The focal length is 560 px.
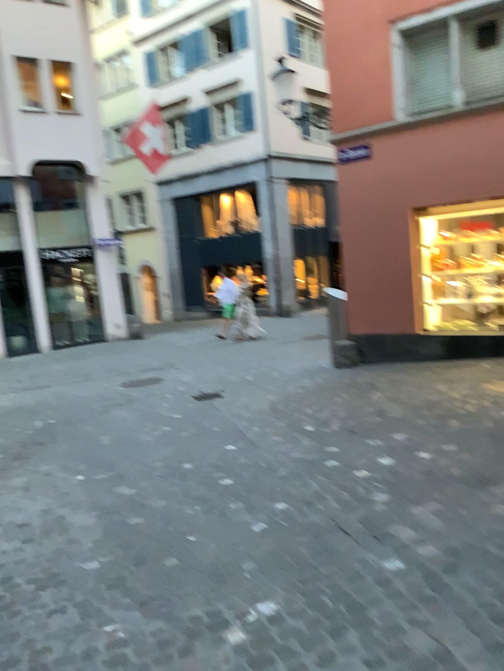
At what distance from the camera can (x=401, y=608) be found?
2.37 m

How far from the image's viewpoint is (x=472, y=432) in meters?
4.78

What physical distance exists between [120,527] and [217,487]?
0.83 m

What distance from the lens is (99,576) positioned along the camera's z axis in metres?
2.92

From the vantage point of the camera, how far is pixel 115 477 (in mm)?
4551

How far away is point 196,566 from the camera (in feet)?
9.66

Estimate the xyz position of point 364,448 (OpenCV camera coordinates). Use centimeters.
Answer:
(97, 102, 472)

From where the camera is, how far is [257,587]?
8.76 ft

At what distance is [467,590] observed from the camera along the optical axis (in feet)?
8.07

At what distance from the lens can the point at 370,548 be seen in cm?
297

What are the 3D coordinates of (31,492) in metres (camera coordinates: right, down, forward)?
(-1.72, 1.29, 4.36)

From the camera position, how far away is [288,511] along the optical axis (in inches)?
141

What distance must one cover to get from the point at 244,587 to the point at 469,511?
1.46 m

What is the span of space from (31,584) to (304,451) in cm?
251

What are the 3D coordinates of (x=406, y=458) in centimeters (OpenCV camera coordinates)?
(121, 102, 434)
